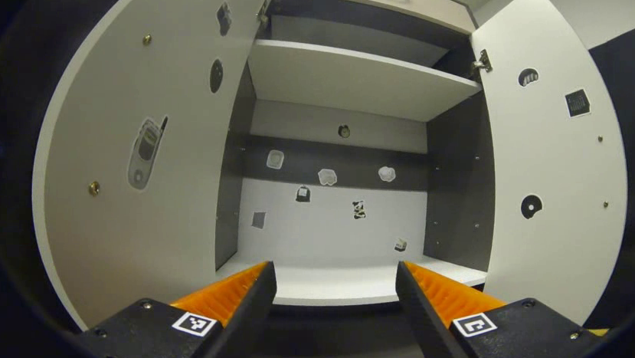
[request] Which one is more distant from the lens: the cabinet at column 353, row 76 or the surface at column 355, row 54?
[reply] the cabinet at column 353, row 76
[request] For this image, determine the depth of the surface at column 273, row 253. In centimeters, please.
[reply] ~56.4 cm
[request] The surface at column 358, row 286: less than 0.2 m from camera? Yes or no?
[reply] no
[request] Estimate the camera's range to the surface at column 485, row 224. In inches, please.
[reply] ~14.8 in
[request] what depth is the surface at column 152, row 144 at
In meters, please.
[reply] ~0.134 m
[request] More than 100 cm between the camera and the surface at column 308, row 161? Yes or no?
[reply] no
